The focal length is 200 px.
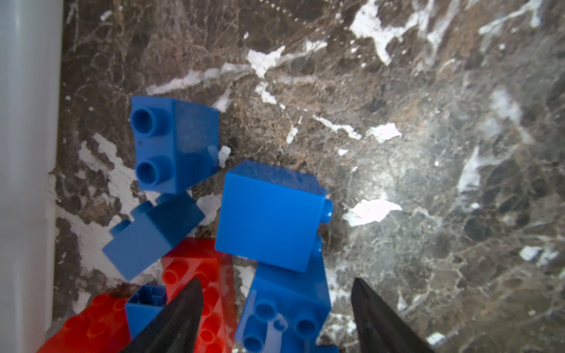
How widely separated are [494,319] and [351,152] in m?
0.117

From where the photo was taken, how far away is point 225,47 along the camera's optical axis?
96 mm

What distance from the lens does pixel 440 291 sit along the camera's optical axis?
0.108 metres

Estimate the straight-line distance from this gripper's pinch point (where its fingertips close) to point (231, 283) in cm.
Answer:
3.6

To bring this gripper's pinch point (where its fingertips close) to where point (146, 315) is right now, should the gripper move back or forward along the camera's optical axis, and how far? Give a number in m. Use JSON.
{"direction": "forward", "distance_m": 0.022}

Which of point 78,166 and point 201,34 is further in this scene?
point 78,166

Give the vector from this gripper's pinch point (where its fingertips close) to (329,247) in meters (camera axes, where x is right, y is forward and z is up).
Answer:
(0.030, 0.015, 0.013)

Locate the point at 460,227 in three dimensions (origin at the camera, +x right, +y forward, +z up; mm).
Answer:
(93, 100, -24)

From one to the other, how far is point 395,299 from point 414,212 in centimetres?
4.9

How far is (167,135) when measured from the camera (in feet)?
0.225

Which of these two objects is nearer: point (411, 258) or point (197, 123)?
point (197, 123)

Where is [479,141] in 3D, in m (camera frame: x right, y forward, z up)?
(0.094, 0.091, 0.015)

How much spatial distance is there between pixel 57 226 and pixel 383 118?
8.20 inches

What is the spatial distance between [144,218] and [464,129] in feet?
0.484

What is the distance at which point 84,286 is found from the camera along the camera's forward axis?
14.0 cm

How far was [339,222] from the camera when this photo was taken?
107mm

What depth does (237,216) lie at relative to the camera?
0.078 metres

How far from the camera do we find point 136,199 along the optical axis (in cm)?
11.9

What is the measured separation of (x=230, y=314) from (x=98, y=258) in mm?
97

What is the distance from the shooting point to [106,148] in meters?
0.115

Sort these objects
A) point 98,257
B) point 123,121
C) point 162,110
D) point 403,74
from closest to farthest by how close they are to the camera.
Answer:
point 162,110, point 403,74, point 123,121, point 98,257

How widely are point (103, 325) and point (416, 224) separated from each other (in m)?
0.184

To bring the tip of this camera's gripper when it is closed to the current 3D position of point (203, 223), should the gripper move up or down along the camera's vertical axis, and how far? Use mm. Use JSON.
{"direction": "up", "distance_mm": 24}

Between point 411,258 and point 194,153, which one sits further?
point 411,258

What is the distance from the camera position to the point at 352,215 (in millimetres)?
105

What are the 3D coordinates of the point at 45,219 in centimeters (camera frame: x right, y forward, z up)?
(-14.7, 12.6, -2.6)

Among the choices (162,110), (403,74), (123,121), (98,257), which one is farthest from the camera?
(98,257)
